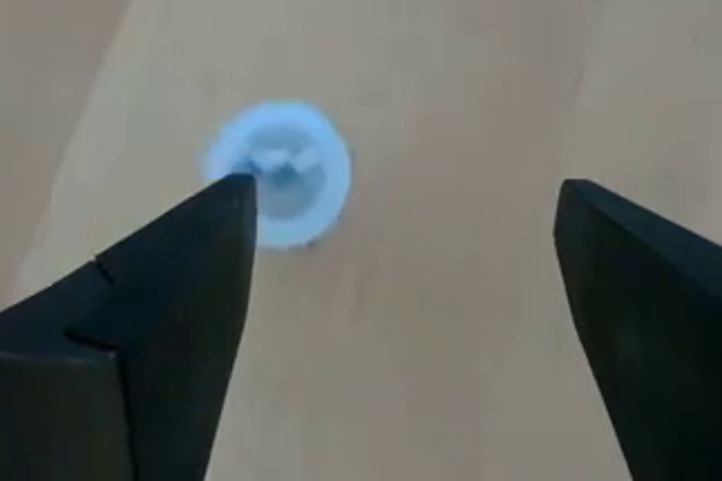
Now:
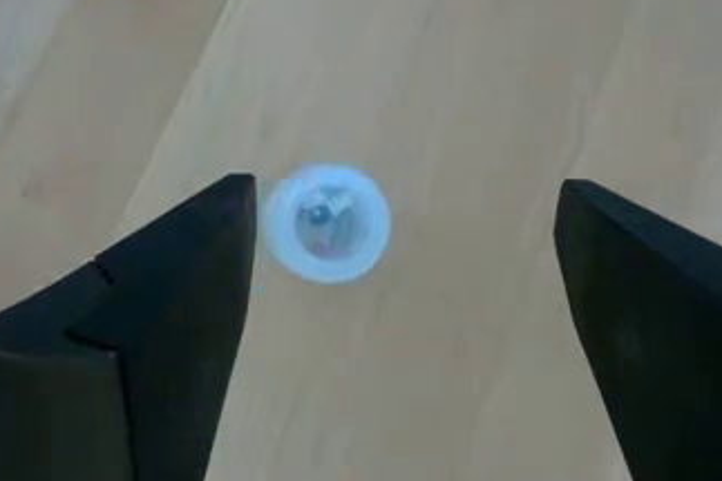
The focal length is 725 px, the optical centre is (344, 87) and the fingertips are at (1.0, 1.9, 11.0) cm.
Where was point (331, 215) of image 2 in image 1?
[296, 174]
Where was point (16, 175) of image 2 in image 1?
out of view
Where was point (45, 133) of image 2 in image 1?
out of view
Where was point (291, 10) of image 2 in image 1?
out of view
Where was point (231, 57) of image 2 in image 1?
[160, 6]
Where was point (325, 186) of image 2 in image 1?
[275, 129]
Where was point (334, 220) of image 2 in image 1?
[299, 179]
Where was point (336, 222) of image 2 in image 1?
[301, 181]
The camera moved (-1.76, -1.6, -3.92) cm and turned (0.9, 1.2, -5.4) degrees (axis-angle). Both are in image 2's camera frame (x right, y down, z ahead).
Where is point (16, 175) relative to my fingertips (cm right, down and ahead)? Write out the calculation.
Match in image 1: out of view, so can't triangulate
Depth by eye ≈ 23.9 cm
Right of the camera = (x − centre x) × depth ÷ focal length = (16 − 344) × 23.9 ÷ 725 = -10.8 cm
Down from the camera = (y − centre y) × depth ÷ focal length = (175 − 87) × 23.9 ÷ 725 = 2.9 cm
Offset = (right, down, depth) − fingertips = (-10.8, 2.9, 23.9) − (1.0, 1.9, 11.0) = (-11.8, 1.0, 12.9) cm
Between the fingers? no
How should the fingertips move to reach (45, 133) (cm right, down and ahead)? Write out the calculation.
Match in image 1: out of view, so can't triangulate
Depth by eye ≈ 24.2 cm
Right of the camera = (x − centre x) × depth ÷ focal length = (45 − 344) × 24.2 ÷ 725 = -10.0 cm
Down from the camera = (y − centre y) × depth ÷ focal length = (133 − 87) × 24.2 ÷ 725 = 1.5 cm
Offset = (right, down, depth) − fingertips = (-10.0, 1.5, 24.2) − (1.0, 1.9, 11.0) = (-11.0, -0.4, 13.2) cm
Between the fingers? no
